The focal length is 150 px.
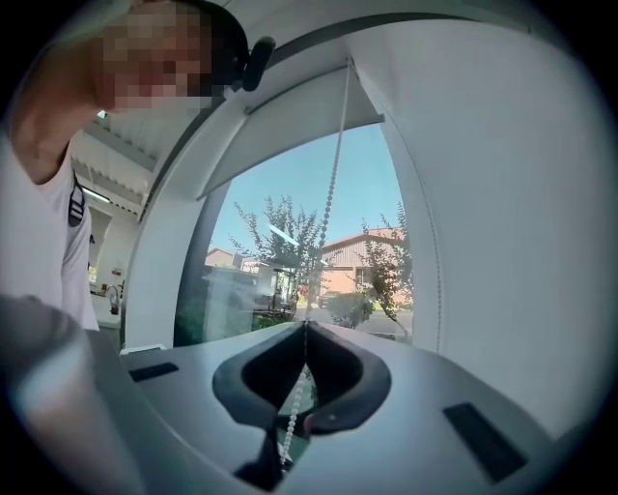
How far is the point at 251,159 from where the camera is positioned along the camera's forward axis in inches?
17.48

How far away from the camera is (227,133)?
65.5 centimetres

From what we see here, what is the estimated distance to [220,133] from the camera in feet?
2.033

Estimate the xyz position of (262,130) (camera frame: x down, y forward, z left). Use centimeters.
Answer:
(-51.1, 51.0, 20.3)

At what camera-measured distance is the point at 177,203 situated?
0.477 metres

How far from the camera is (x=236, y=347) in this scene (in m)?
0.061

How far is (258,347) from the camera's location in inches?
2.54

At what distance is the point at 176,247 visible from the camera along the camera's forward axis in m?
0.476

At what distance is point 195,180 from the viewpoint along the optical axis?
0.539m

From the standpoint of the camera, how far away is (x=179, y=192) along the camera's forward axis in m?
0.481
